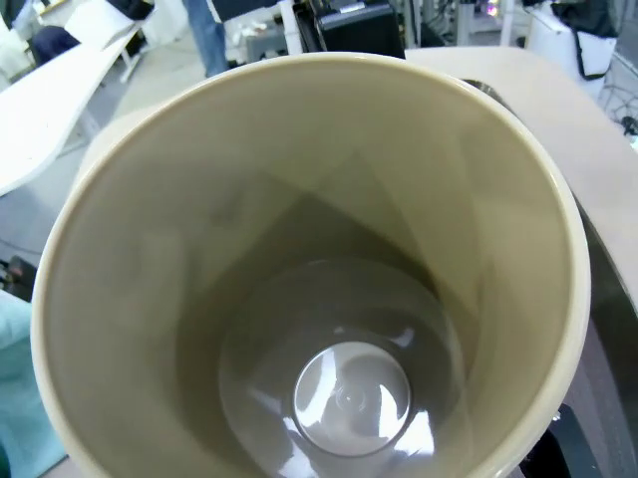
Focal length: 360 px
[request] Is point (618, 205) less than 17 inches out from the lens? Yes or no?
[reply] Yes
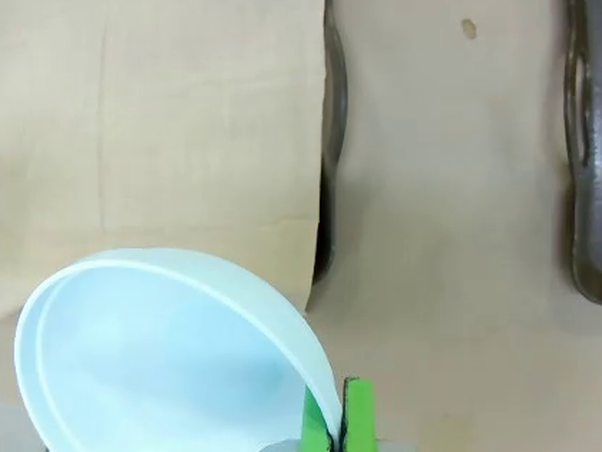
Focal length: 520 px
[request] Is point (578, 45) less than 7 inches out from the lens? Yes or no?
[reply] No
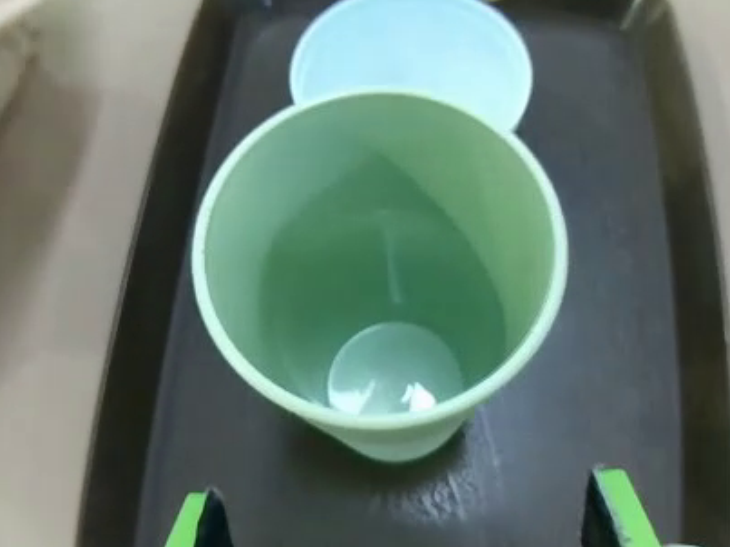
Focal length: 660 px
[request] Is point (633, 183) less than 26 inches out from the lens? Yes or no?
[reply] Yes
